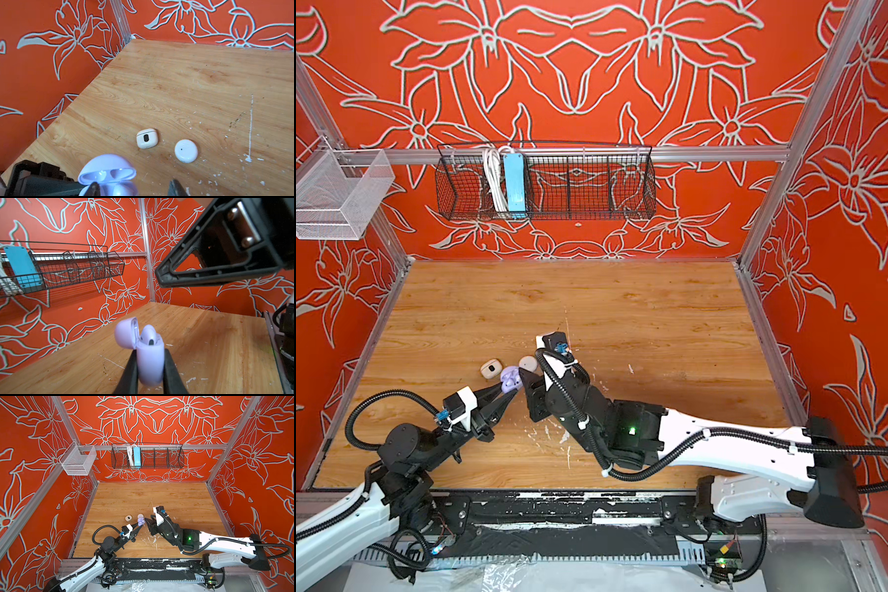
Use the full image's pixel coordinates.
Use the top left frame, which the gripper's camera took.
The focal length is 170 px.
Side to side, the width of the round white case at pixel 186,150 is about 0.050 meters.
Looking through the camera, the cream case at pixel 147,138 is about 0.418 meters away.
